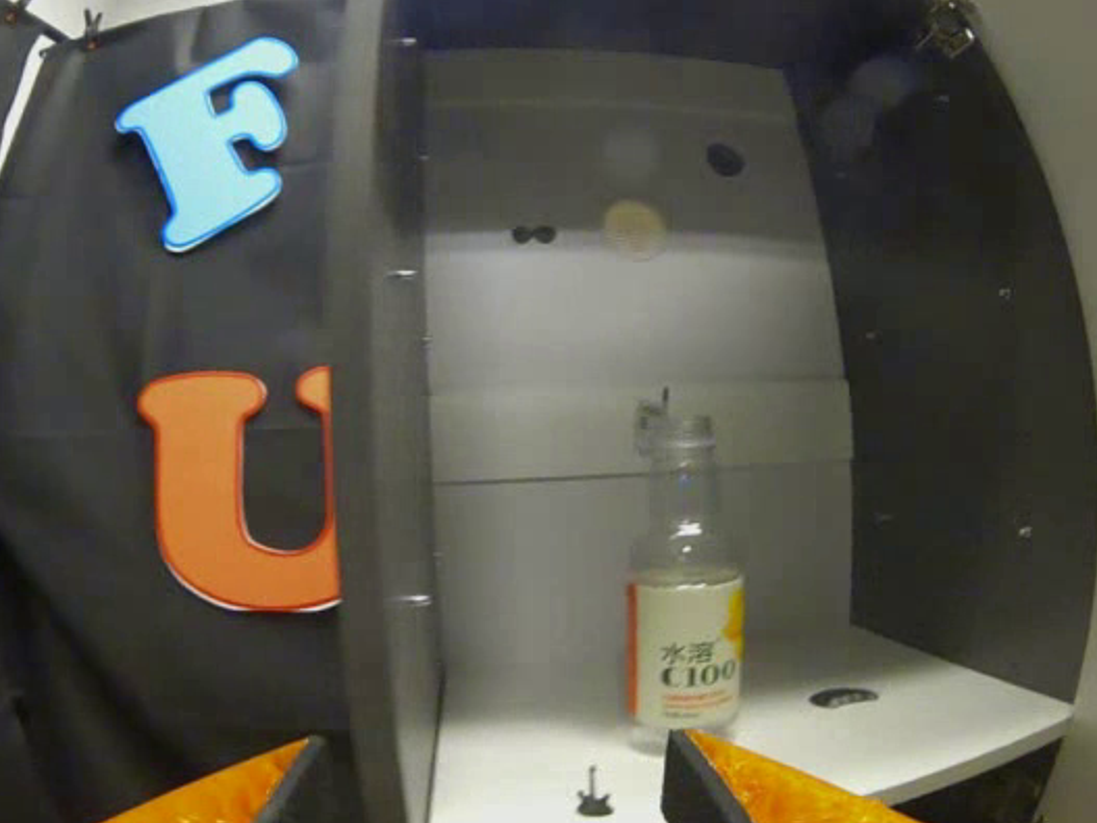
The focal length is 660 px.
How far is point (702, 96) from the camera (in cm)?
51.1
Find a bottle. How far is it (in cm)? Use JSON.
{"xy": [687, 584], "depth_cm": 30.4}
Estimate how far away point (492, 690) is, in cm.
41.1
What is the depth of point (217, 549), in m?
0.624
